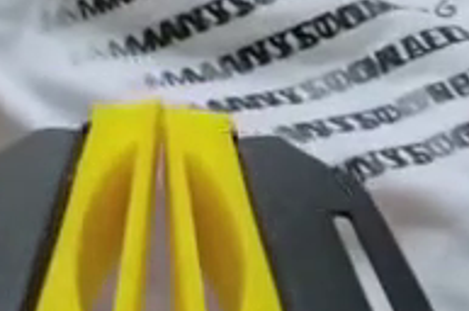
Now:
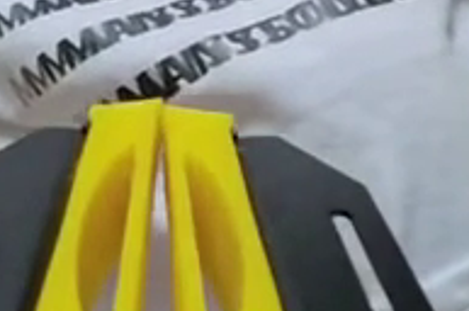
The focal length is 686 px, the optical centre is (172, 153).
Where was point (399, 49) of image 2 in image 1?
out of view
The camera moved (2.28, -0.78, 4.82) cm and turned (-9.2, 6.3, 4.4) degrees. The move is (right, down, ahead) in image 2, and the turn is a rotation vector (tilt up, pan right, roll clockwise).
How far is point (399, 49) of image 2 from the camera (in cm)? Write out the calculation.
In image 1: out of view, so can't triangulate
Depth ≈ 24.1 cm
